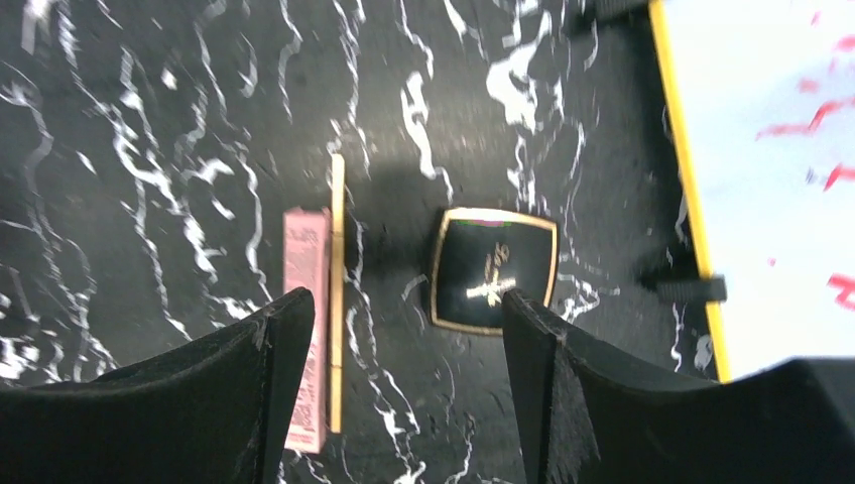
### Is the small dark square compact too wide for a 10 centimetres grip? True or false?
False

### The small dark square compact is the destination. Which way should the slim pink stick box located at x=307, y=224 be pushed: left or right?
Right

